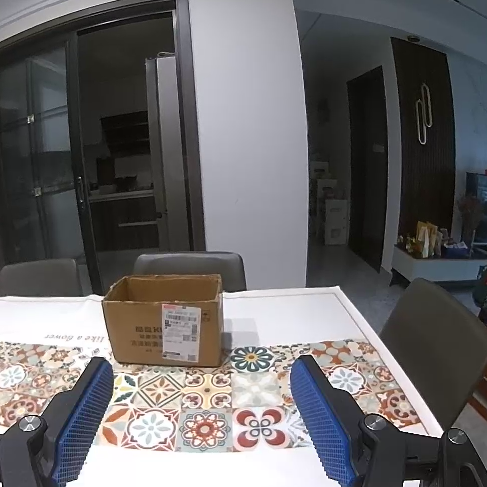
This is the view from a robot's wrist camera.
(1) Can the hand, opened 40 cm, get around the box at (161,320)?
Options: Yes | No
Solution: Yes
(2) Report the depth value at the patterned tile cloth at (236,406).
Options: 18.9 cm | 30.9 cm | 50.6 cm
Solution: 50.6 cm
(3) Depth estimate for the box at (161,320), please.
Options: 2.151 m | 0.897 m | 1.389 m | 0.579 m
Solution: 0.579 m
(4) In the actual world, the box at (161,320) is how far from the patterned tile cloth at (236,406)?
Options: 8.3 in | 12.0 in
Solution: 8.3 in
